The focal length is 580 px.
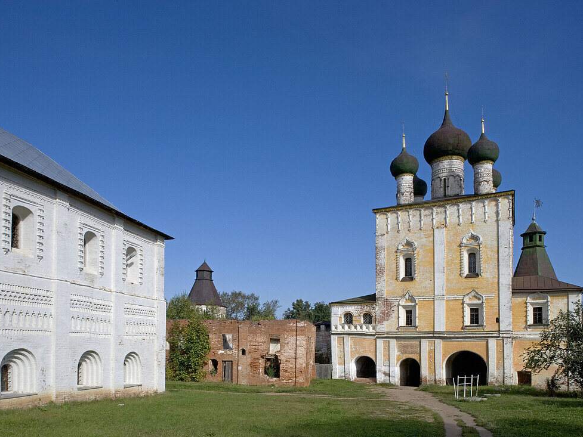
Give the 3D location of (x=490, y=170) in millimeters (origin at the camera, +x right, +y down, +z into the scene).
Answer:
(11148, -2703, 32615)

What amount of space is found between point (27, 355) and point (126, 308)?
5057 mm

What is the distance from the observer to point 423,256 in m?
31.3

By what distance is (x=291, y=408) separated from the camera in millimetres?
16736

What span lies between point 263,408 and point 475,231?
1801cm

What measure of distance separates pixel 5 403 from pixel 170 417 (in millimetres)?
3722

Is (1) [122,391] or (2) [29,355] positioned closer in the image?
(2) [29,355]

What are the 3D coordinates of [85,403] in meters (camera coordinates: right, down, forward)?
(-5.57, 5.00, 15.58)

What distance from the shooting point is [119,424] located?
486 inches

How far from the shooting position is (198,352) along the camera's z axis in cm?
2679

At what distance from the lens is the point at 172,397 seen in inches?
746

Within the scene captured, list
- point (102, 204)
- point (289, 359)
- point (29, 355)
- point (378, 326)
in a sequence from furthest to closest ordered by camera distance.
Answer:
point (378, 326) → point (289, 359) → point (102, 204) → point (29, 355)

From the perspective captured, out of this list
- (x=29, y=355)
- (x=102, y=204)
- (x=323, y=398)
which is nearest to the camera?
(x=29, y=355)

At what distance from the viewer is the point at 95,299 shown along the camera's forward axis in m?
17.0

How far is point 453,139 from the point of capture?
33.3 m

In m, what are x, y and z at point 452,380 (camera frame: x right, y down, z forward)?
(8.52, 8.58, 30.80)

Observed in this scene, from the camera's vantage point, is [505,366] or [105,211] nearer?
[105,211]

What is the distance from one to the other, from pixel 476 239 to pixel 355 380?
32.8 ft

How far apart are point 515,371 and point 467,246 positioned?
6515 millimetres

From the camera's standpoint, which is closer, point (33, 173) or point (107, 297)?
point (33, 173)

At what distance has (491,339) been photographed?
94.8 ft

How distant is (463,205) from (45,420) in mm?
23878

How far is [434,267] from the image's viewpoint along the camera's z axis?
30913 millimetres
